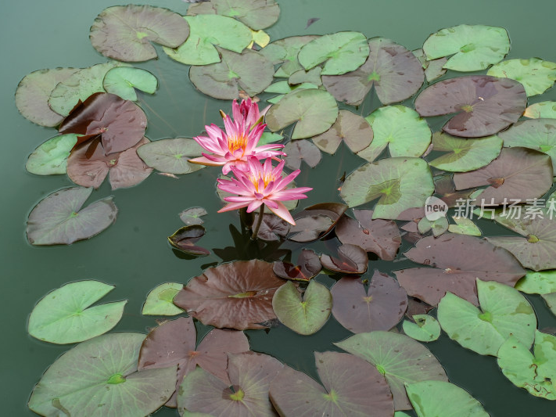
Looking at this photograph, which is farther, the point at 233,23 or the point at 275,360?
the point at 233,23

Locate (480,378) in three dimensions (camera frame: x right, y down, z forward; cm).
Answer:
(90, 75, 210)

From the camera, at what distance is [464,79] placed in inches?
130

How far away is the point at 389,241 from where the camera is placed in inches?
101

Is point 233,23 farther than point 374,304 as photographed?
Yes

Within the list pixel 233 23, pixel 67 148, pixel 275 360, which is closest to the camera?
pixel 275 360

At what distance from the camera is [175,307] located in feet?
7.60

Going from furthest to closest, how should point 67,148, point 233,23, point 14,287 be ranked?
1. point 233,23
2. point 67,148
3. point 14,287

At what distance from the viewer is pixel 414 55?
137 inches

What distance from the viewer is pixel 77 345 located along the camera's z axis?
221cm

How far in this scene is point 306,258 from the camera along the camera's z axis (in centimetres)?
248

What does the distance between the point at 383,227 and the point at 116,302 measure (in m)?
1.45

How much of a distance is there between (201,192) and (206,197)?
2.1 inches

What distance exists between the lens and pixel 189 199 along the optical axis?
286 cm

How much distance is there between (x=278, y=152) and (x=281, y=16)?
6.50 ft

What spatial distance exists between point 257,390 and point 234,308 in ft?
1.38

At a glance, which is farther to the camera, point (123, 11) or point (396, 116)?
point (123, 11)

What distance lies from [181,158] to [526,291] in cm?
206

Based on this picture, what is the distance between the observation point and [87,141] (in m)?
3.06

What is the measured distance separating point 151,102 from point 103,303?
154cm

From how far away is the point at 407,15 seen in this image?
3.97 m

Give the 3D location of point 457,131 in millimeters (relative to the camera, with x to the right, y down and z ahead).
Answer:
(1150, -489, 3031)

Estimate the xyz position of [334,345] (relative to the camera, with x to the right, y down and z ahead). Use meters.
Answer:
(0.26, 0.63, 2.20)
